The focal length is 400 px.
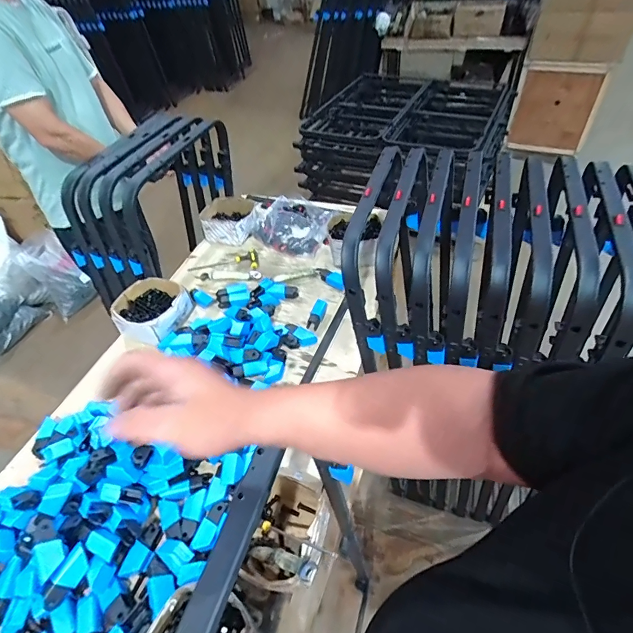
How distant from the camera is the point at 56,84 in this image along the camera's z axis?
124.6 centimetres

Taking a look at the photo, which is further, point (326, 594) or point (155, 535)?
point (326, 594)

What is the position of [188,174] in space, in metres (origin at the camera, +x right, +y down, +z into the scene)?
(-0.472, -0.524, 1.468)

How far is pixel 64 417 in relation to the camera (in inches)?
33.32

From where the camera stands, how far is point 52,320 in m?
2.268

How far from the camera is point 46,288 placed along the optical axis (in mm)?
2250

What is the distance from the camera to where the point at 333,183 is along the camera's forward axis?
8.671ft

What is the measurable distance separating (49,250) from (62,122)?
3.827 ft

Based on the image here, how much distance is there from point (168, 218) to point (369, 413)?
1.744 metres

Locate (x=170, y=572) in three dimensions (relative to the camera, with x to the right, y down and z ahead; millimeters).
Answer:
(-228, 400, 624)

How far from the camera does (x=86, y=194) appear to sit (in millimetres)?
1012

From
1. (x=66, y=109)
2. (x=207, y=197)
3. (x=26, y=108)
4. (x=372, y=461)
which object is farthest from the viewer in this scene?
(x=207, y=197)

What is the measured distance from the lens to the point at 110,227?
1036mm

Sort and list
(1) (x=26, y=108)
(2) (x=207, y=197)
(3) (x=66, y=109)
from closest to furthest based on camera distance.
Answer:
(1) (x=26, y=108) → (3) (x=66, y=109) → (2) (x=207, y=197)

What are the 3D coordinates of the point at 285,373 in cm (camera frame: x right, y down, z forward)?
(-6.9, 12.8, 89.7)

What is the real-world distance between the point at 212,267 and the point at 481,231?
0.746 meters

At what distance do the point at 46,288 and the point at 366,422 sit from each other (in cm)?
247.5

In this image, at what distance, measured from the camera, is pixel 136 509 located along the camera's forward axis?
2.216 feet

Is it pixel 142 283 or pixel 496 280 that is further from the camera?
pixel 142 283

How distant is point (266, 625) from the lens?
0.592m

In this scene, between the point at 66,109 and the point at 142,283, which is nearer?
the point at 142,283

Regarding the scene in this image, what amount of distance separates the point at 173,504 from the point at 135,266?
0.654 m

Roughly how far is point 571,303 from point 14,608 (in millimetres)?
1182
